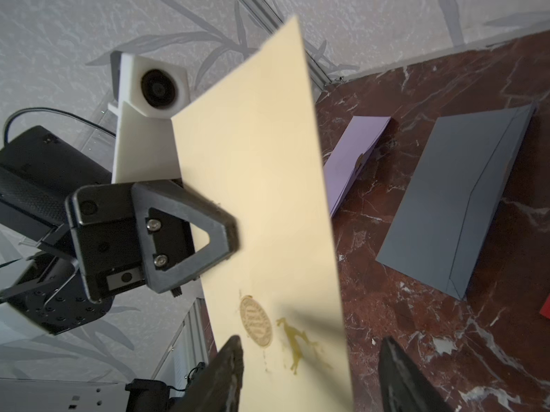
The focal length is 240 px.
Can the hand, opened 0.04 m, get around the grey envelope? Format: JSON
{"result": false}
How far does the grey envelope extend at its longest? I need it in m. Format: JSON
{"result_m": 0.22}
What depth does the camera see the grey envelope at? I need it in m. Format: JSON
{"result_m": 0.28}
